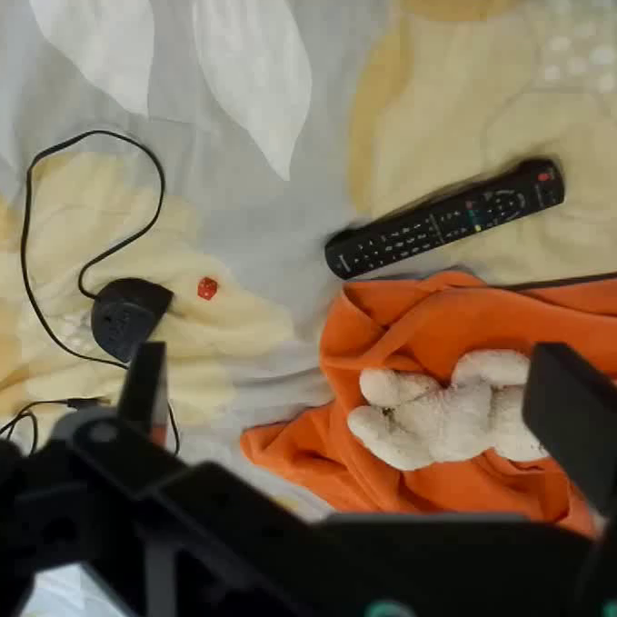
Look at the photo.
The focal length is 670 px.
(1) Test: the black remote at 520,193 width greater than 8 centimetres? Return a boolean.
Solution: False
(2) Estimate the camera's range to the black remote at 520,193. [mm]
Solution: 580 millimetres.
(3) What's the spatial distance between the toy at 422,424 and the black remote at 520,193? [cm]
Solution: 23.6 centimetres.
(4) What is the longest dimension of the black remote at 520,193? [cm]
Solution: 21.2 centimetres.
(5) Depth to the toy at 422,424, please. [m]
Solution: 0.651 metres.
